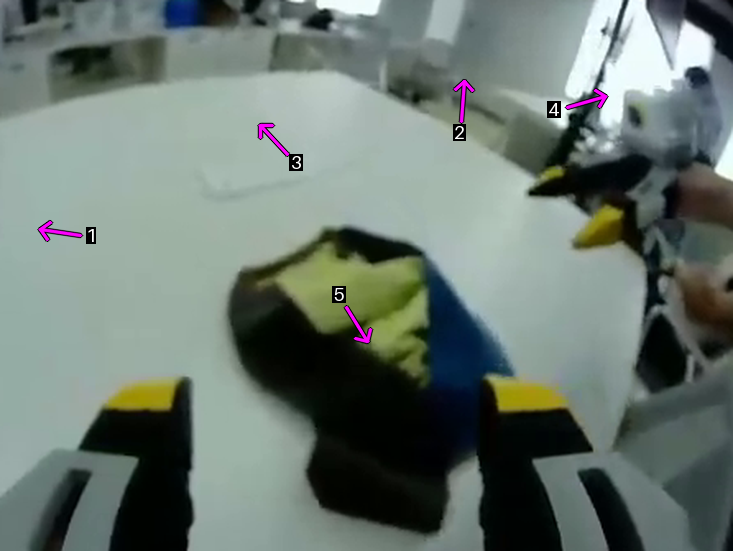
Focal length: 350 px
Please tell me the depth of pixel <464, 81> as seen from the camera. About 425.2 centimeters.
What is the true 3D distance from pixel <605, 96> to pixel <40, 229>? About 130.1 centimeters.
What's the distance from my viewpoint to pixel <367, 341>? About 28.3 centimeters.
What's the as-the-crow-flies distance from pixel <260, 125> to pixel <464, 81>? About 463.6 centimeters.
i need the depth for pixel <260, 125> About 63.2 centimeters.
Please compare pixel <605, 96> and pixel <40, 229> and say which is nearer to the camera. Pixel <40, 229>.
